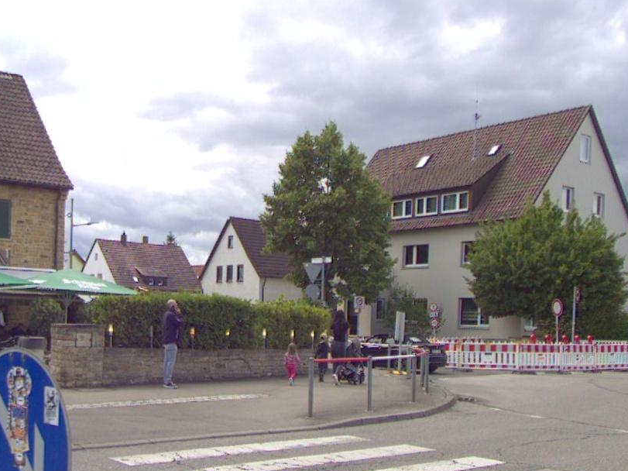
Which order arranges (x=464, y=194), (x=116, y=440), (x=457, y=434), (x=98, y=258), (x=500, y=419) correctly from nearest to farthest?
(x=116, y=440)
(x=457, y=434)
(x=500, y=419)
(x=464, y=194)
(x=98, y=258)

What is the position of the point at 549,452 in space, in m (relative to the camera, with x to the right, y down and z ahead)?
(2.76, 2.51, 9.65)

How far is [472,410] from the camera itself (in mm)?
13949

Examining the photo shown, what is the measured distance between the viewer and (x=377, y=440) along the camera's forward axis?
393 inches

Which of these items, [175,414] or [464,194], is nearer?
[175,414]

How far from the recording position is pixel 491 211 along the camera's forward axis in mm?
41867

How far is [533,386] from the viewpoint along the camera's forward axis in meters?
19.4

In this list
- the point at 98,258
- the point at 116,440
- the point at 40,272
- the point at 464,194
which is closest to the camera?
the point at 116,440

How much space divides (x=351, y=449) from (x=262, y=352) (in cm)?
1030

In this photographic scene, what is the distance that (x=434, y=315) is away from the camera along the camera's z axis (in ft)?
122

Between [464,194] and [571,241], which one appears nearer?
[571,241]

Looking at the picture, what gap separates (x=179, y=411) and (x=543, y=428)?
5396 mm

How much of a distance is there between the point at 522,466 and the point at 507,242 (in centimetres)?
2875

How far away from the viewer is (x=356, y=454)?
8770mm

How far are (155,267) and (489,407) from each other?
63240mm

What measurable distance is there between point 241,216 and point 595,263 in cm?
2933

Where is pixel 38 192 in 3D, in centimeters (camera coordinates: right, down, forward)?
(-1076, -174, 2890)

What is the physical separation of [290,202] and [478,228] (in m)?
10.2

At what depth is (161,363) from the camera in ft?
52.6

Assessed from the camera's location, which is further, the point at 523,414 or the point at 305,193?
the point at 305,193

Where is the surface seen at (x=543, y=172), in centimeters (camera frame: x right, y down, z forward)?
(1131, -290, 4267)

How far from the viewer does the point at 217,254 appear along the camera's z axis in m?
59.8

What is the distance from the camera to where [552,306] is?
3001cm
